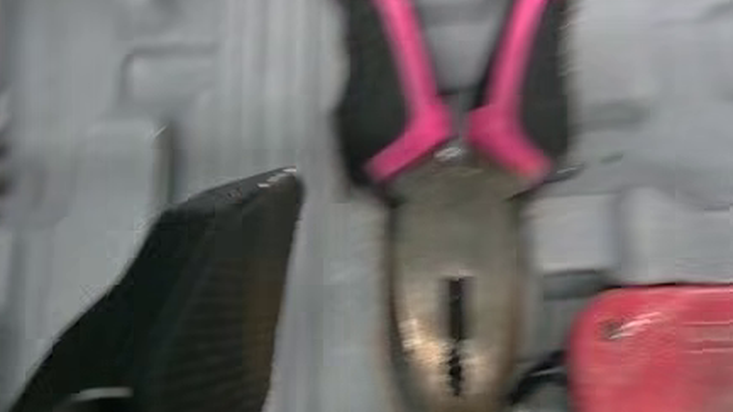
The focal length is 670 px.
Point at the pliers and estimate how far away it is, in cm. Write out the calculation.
Pixel: (452, 182)
Endpoints: (342, 95), (567, 95)
Size in the image = 567 - 342 = 225 px
Real size ~ 4.6 cm
Distance from the camera = focal length * real size / size in the image = 670 * 4.6 / 225 = 13.7 cm
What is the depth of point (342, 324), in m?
0.13
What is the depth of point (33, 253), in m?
0.14
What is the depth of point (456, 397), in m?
0.12
